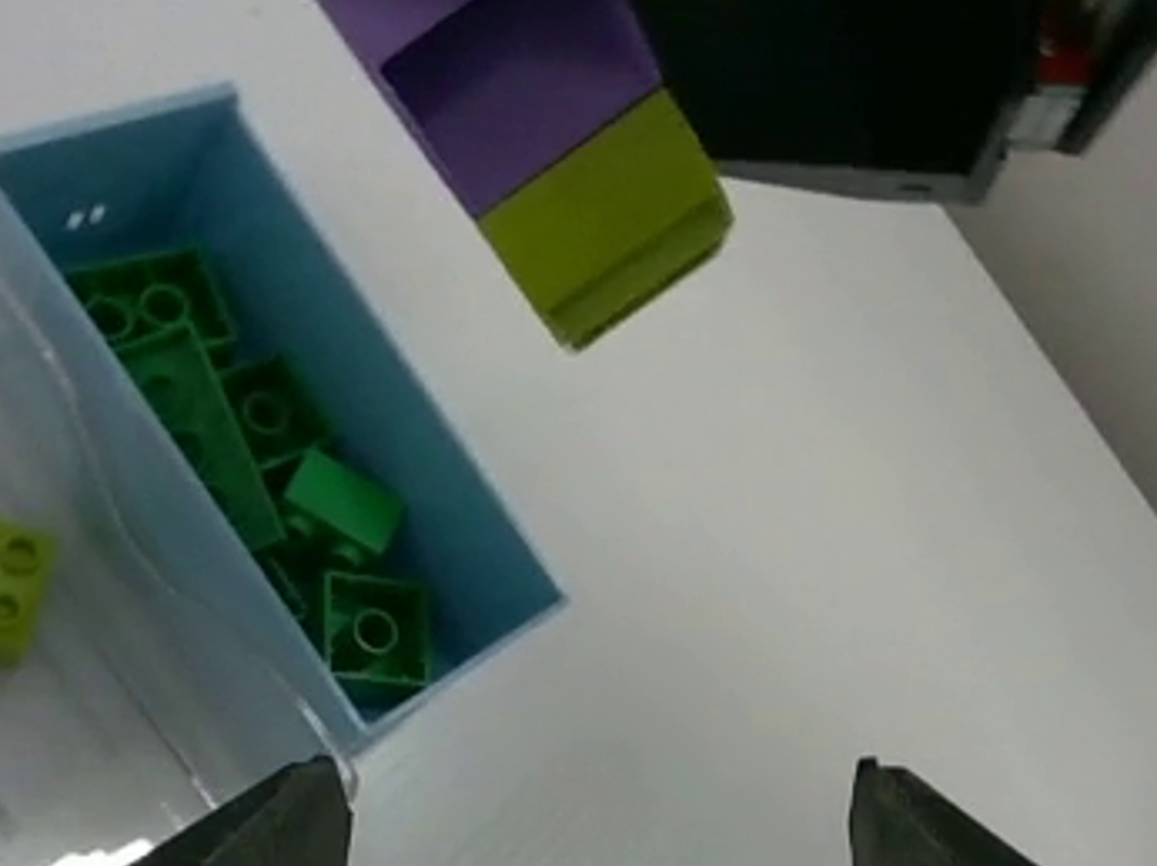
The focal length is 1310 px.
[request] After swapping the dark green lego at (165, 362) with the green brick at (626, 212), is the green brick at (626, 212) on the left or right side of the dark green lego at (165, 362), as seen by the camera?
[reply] left
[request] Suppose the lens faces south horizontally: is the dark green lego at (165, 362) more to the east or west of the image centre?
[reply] east
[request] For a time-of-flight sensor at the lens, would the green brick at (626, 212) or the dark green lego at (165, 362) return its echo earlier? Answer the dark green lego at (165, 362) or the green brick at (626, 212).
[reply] the green brick
